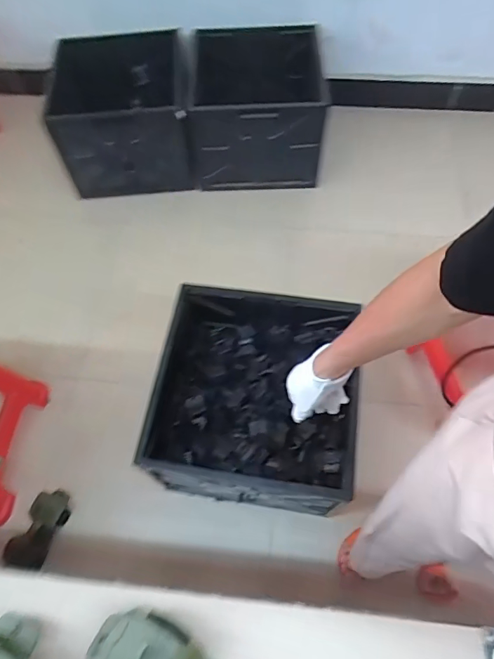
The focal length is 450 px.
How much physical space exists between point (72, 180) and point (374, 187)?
101.1 centimetres

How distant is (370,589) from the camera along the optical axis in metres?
1.01

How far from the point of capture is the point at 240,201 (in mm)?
1539

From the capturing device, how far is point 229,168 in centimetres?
149.0

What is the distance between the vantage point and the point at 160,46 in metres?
1.43

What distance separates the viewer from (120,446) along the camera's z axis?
4.045 feet

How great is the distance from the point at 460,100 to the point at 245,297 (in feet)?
4.18

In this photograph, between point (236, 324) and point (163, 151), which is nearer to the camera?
point (236, 324)

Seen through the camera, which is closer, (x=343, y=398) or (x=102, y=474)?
(x=343, y=398)

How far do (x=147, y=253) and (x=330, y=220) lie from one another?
61.3 cm

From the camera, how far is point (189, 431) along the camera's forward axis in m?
1.01

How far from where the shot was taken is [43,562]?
40.81 inches

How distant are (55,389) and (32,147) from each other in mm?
868

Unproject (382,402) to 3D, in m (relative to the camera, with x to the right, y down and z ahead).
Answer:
(0.363, 0.195, 1.219)

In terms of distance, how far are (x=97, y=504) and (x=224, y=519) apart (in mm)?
324

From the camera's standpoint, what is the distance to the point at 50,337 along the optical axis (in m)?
1.40

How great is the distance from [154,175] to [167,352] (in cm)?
75.4

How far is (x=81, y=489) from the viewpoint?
116.4 cm

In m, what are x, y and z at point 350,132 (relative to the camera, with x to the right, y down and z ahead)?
(0.332, -0.631, 1.454)

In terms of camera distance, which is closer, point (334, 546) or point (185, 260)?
point (334, 546)

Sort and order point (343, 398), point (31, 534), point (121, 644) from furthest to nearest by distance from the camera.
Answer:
point (31, 534)
point (343, 398)
point (121, 644)

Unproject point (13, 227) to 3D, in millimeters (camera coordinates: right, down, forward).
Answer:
(-774, -336, 1503)

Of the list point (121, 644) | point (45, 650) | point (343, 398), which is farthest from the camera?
point (343, 398)
